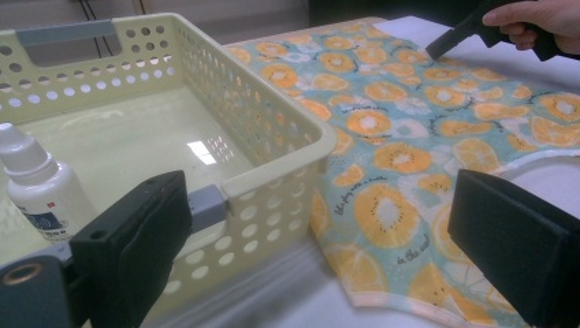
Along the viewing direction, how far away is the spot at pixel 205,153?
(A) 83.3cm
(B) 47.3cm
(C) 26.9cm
(C)
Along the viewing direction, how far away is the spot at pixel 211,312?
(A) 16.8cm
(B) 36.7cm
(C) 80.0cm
(A)
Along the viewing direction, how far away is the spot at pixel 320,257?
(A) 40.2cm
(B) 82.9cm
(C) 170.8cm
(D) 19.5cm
(D)
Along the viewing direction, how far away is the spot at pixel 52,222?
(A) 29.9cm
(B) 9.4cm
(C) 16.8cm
(C)
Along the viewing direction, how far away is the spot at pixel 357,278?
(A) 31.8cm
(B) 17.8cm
(B)
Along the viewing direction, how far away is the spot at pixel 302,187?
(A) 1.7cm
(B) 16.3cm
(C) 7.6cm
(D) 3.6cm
(B)
